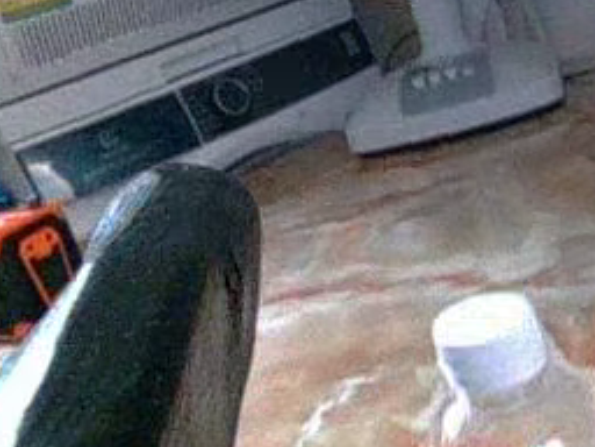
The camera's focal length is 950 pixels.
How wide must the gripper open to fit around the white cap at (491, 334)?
3 centimetres
